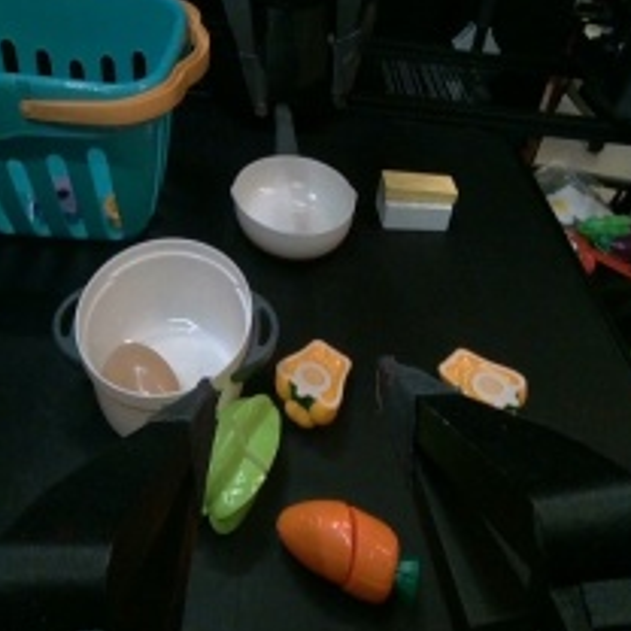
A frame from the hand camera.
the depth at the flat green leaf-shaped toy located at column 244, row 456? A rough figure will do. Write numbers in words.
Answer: twenty-six centimetres
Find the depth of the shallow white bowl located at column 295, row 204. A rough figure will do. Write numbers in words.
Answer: forty-four centimetres
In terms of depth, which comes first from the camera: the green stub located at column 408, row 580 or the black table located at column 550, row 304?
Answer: the green stub
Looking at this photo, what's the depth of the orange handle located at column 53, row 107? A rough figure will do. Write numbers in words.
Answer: twenty-nine centimetres
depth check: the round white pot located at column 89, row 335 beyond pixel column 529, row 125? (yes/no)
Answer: no
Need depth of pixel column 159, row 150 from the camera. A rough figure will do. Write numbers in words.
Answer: thirty-seven centimetres
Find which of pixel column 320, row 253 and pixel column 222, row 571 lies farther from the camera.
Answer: pixel column 320, row 253
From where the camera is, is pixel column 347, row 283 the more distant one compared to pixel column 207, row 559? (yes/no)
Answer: yes
